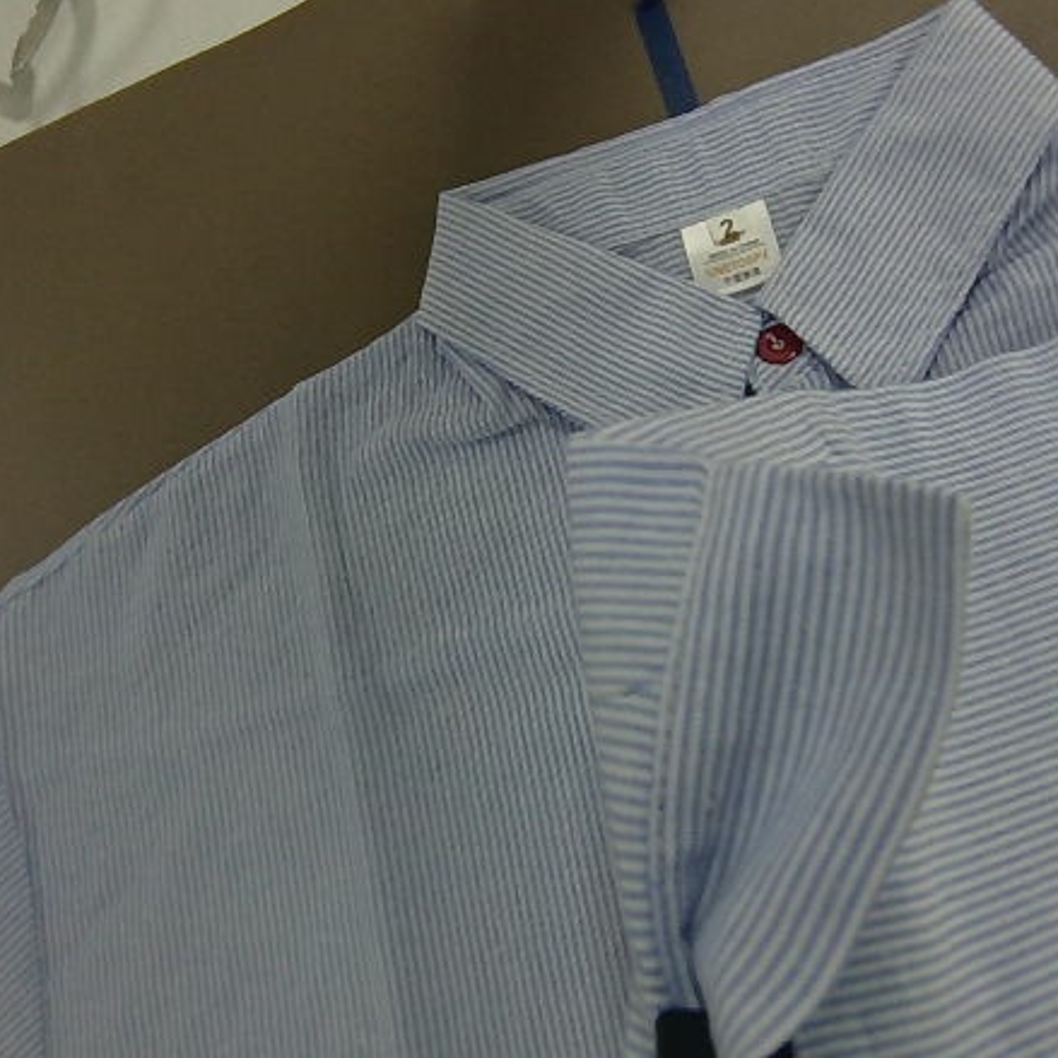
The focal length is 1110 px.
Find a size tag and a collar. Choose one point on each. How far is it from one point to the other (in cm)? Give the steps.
Size tag: at (733, 249), depth ~ 32.1 cm
Collar: at (921, 128), depth ~ 30.8 cm
Difference in the image plane ~ 5.9 cm
Depth difference = 32.1 - 30.8 = 1.3 cm
Total distance = sqrt(difference in the image plane**2 + depth difference**2) = sqrt(5.9**2 + 1.3**2) = 6.0 cm
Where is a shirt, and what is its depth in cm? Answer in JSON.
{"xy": [991, 671], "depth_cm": 27.3}
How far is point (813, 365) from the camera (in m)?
0.30
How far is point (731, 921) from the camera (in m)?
0.17
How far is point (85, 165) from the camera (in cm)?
39.1
